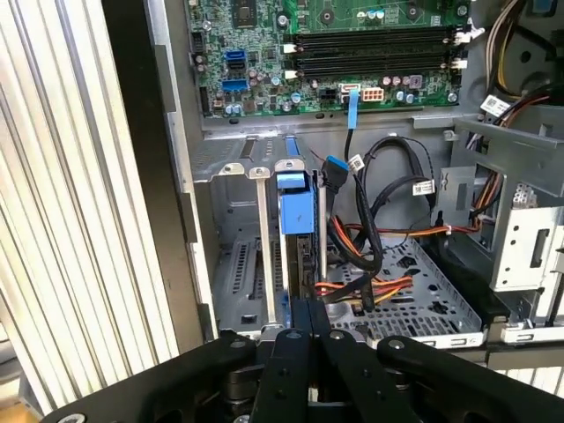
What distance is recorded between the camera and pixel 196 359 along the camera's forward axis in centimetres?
10.2

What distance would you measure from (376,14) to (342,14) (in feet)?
0.099

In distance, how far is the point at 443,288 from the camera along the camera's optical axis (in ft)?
1.032

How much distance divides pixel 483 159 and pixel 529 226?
0.100 metres

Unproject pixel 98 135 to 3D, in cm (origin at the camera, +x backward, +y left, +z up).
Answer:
(-18.3, 9.8, 4.3)

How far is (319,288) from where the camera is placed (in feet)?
0.806

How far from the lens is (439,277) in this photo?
0.328m

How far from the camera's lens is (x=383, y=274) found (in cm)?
35.0

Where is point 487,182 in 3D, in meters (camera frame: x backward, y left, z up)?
(-0.353, -0.210, 0.033)

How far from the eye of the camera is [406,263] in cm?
36.7

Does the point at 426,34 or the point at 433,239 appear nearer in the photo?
the point at 426,34

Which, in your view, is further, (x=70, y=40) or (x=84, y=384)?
(x=84, y=384)

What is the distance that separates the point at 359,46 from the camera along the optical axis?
31.1cm

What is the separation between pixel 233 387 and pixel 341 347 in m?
0.035

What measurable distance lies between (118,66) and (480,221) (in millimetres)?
343

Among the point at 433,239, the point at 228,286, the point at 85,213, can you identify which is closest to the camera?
the point at 85,213

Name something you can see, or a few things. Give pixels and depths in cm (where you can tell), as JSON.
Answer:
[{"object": "disk", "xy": [296, 207], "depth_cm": 21.9}, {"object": "cage rail", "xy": [263, 247]}]

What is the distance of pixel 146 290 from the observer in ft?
0.722
